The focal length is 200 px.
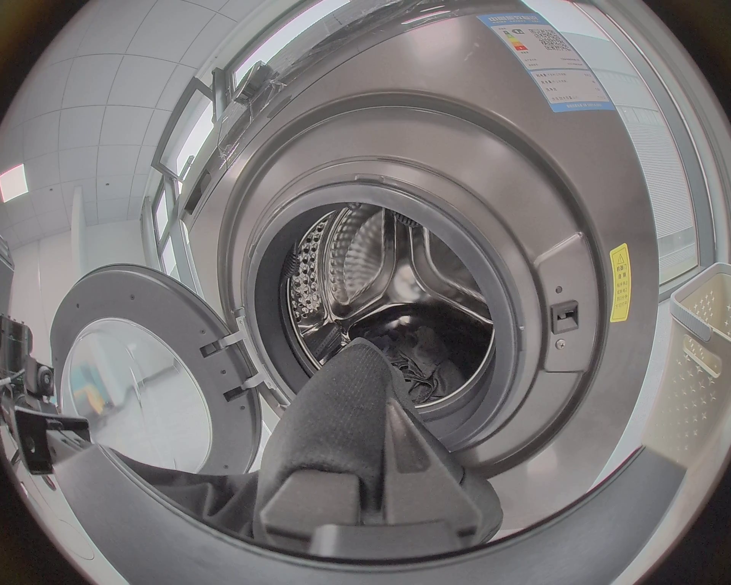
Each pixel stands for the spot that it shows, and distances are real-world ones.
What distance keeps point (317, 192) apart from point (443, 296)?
13.67 inches

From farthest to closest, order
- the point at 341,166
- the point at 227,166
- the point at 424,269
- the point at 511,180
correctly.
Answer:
the point at 424,269 > the point at 227,166 > the point at 341,166 > the point at 511,180

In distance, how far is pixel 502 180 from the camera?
0.10 m

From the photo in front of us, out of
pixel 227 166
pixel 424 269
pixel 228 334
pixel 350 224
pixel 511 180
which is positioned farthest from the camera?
pixel 350 224

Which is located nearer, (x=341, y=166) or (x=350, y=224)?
(x=341, y=166)

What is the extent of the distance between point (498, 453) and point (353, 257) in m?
0.48

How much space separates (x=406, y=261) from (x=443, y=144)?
316 millimetres

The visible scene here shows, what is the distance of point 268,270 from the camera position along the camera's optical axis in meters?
0.24

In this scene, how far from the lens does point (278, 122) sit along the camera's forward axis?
14.9 cm

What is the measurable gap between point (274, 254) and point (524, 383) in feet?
0.94

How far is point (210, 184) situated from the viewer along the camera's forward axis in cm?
21.9

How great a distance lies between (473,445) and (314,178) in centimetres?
30.6

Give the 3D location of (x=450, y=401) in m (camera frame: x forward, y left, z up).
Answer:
(0.227, -0.110, -0.144)

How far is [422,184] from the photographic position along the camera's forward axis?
0.13 m

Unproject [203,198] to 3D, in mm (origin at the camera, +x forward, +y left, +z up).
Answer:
(237, 254, 146)

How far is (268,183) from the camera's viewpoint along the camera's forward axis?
18.6cm

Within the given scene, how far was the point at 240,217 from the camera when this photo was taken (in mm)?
216

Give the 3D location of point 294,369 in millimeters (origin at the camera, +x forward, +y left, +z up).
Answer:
(294, 115, -124)

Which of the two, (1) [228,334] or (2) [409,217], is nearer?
(2) [409,217]

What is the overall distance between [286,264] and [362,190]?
16.8 centimetres

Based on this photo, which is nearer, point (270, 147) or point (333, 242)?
point (270, 147)

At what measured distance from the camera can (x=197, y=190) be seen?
236 millimetres

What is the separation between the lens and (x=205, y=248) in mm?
267
